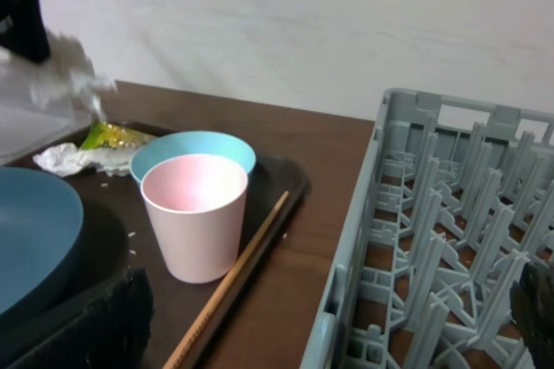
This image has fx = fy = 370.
Which way in the image should the cup be dragged so it ends up nearer the white tissue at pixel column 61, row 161, right or left?
Answer: left
If the robot exchanged the positions of the cup and the white tissue, would the white tissue appear on the right or left of the cup?
Answer: right
Would taping a card over the right half of the image leave the large dark blue plate at pixel column 23, row 206 mostly uncovered?
Answer: yes
If this photo were mirrored side-to-side, on which side of centre would the brown serving tray at pixel column 115, row 209 be: right or left?
Answer: right
